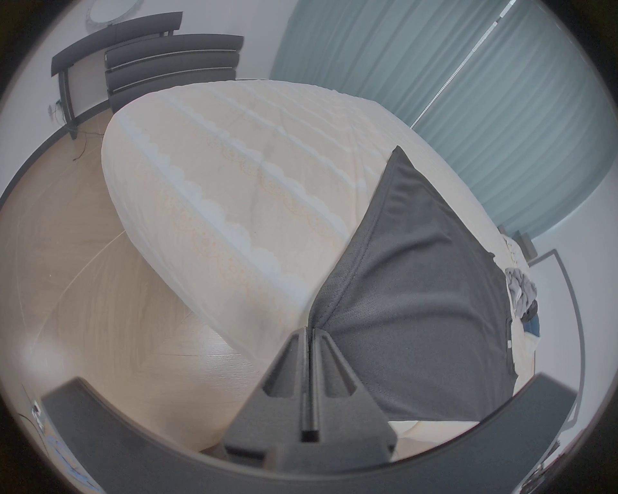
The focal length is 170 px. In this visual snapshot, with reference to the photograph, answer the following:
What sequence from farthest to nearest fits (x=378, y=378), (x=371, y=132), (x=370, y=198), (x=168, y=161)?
1. (x=371, y=132)
2. (x=370, y=198)
3. (x=168, y=161)
4. (x=378, y=378)

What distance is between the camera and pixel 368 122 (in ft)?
1.307

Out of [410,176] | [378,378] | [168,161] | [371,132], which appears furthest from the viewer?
[371,132]

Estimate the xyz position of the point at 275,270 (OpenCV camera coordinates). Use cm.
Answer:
(-2.4, 1.6, 11.6)

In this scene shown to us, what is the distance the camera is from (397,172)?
0.255 meters

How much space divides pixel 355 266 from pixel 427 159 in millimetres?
693

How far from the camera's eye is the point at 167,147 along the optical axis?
12.3 centimetres

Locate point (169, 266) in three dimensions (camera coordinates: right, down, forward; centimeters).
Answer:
(-11.4, 1.5, 11.2)

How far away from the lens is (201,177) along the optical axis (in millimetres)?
124

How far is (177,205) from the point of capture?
110 mm

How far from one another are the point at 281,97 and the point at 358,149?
20.6 centimetres

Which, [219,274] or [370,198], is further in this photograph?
[370,198]

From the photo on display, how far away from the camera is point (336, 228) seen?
0.153 meters

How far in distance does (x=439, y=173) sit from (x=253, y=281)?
0.736 meters

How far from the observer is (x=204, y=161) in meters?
0.132

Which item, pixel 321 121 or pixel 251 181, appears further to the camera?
pixel 321 121

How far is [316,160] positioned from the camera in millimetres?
193

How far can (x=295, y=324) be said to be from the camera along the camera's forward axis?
0.108m

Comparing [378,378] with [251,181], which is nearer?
[378,378]

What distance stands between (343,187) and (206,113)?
0.213 meters

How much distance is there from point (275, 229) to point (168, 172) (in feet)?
0.376

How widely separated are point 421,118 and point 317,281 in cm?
166.7

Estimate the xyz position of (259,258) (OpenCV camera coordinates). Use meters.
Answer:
(-0.034, 0.008, 0.116)
